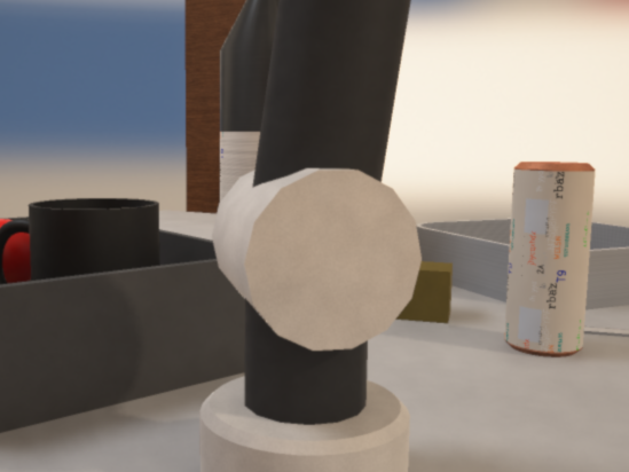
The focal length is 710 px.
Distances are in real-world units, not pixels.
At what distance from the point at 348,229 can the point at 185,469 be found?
0.459 feet

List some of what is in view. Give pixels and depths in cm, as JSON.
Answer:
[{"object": "cube", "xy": [431, 295], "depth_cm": 58.7}, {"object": "can", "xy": [549, 257], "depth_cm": 49.1}]

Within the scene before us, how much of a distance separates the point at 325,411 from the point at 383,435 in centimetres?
2.4

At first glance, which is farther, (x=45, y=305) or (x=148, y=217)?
(x=148, y=217)

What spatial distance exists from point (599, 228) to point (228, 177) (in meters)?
0.457

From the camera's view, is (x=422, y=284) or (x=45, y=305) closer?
(x=45, y=305)

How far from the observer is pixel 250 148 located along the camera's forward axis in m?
0.655

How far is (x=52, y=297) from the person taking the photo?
35.9 centimetres

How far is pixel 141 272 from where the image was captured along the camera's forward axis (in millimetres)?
393

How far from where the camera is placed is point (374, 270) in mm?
272

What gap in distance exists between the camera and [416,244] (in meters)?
0.275

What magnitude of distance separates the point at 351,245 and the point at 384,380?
19.9cm

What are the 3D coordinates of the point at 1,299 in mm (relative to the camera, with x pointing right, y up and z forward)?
(-155, -32, 342)

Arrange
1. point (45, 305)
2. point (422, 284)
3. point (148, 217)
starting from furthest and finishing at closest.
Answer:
point (422, 284), point (148, 217), point (45, 305)

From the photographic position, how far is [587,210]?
19.36 inches

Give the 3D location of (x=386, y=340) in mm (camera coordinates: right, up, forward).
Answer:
(54, -78, 533)

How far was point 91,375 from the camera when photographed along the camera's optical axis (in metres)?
0.379

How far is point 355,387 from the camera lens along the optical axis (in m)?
0.294
